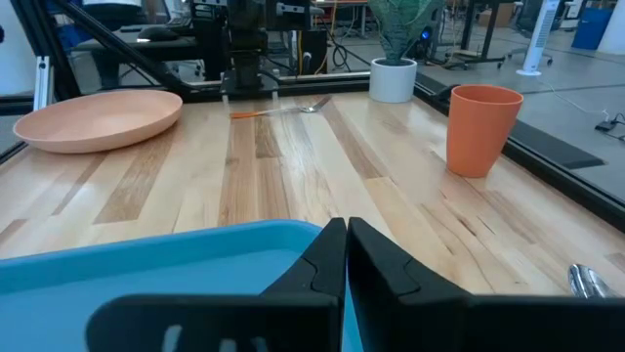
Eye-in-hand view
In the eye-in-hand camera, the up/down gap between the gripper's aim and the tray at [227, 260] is 11.7 cm down.
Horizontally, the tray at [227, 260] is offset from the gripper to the left.
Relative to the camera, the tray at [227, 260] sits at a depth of 29.2 cm.
